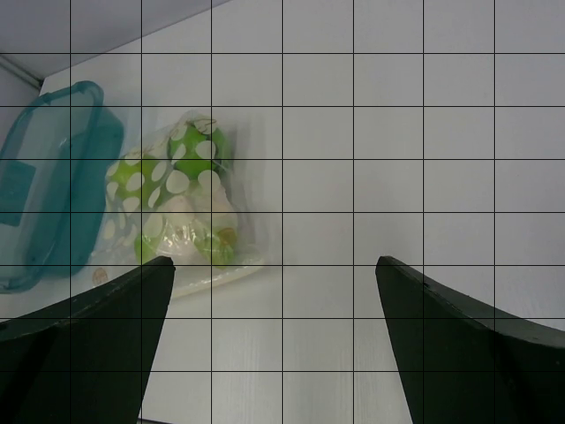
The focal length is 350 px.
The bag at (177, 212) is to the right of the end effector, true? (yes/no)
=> No.
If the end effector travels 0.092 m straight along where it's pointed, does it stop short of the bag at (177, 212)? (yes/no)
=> Yes.
